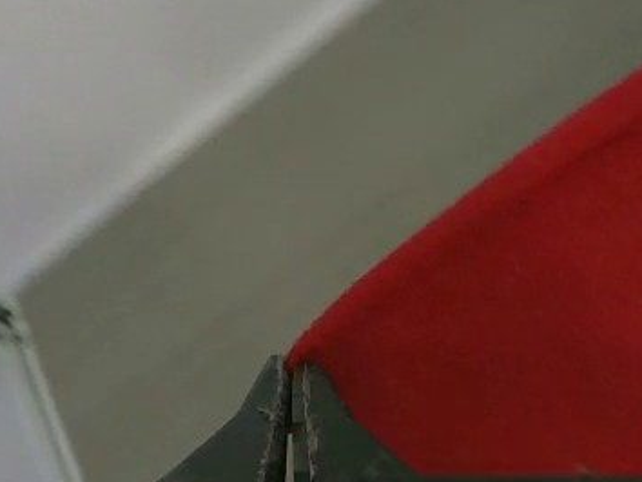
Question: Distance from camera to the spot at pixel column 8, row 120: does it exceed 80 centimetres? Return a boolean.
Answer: false

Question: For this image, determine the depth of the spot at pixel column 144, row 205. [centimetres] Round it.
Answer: 66 centimetres, roughly.

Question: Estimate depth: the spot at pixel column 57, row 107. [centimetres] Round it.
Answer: Close to 56 centimetres.

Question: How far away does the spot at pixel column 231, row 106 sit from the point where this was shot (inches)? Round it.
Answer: It's about 25 inches away.

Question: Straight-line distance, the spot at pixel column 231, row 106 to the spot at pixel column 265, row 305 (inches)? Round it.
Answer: About 7 inches apart.

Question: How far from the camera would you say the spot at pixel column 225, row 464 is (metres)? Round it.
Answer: The depth is 0.09 metres.

